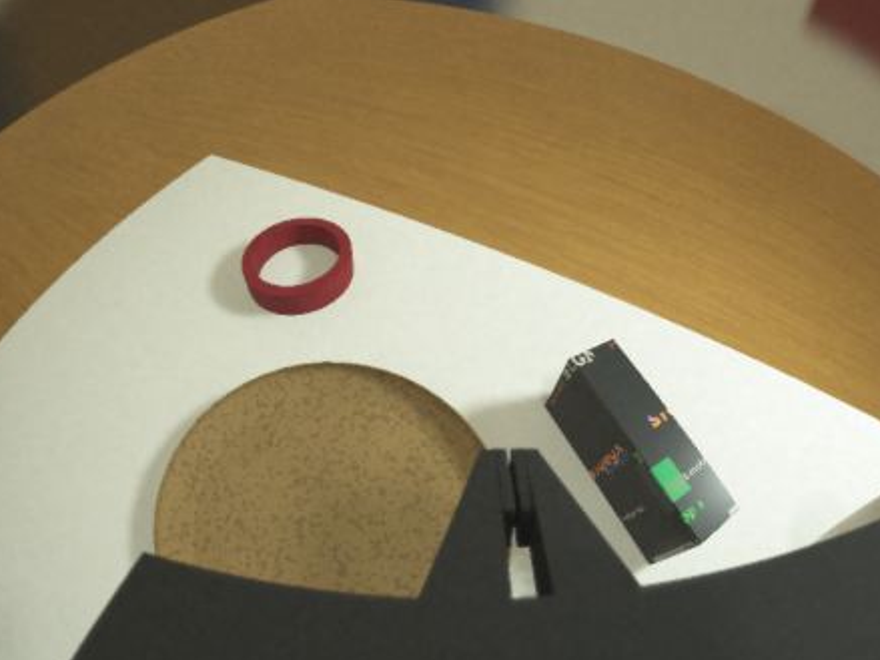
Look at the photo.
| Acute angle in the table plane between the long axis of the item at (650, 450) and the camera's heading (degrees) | 30° |
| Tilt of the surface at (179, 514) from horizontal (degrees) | 21° |
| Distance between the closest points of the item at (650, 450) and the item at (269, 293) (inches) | 7.2 inches |
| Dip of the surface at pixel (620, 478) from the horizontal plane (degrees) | 90° |
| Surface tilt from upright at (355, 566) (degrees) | 90° |
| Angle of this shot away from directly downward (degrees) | 38° |
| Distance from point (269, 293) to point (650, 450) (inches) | 11.2 inches |
